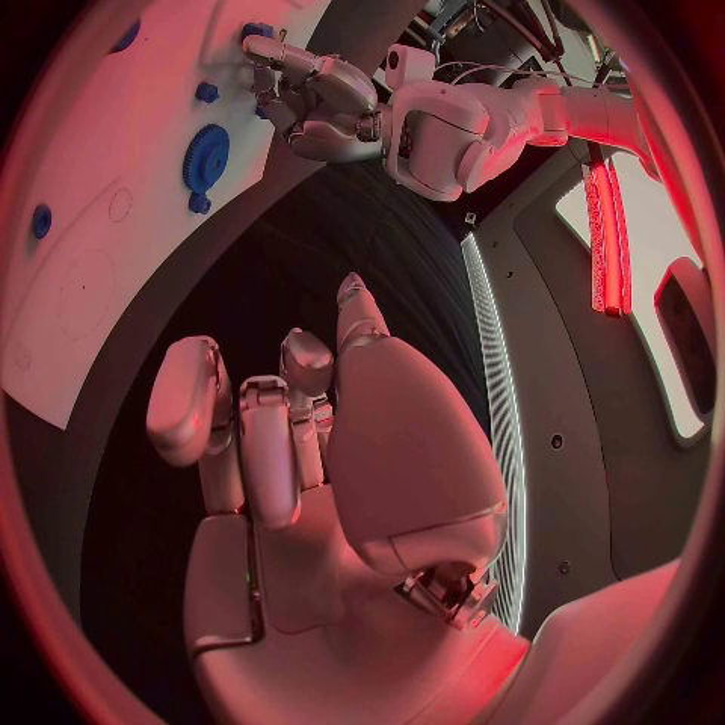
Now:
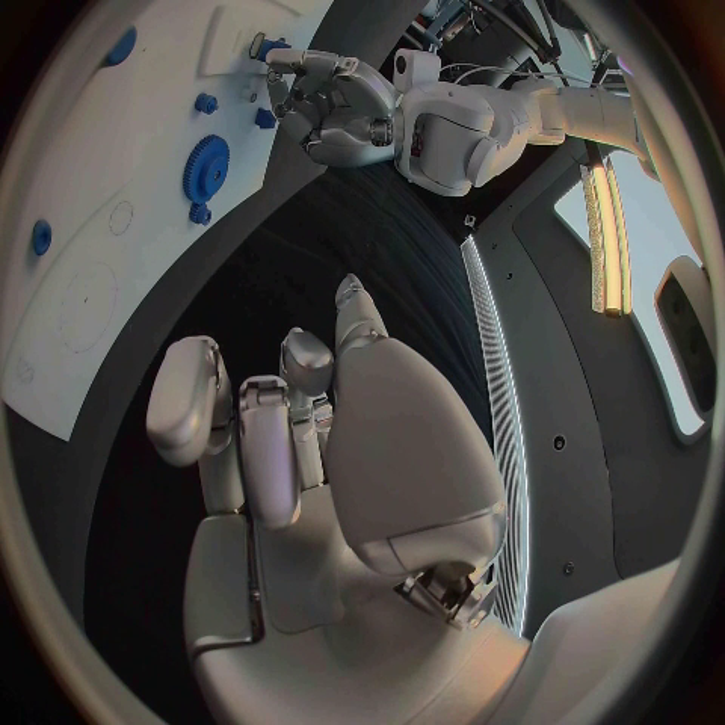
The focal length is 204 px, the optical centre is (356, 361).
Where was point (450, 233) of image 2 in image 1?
[451, 230]
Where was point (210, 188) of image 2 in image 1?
[210, 177]
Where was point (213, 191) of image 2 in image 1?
[213, 180]
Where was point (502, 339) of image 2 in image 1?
[501, 338]
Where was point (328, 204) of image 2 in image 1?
[328, 199]
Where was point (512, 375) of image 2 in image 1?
[511, 372]
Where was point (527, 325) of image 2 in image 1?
[527, 324]
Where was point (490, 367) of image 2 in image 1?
[488, 364]
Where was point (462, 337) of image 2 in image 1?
[462, 335]
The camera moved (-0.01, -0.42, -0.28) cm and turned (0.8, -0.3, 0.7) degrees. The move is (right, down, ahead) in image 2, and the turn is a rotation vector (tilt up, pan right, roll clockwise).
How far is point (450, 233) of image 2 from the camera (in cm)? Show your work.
In image 1: (451, 230)
Lens distortion: too large to triangulate
Estimated depth ≈ 247.7 cm
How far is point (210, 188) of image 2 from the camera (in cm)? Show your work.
In image 1: (210, 177)
Lens distortion: too large to triangulate
Estimated depth ≈ 15.4 cm
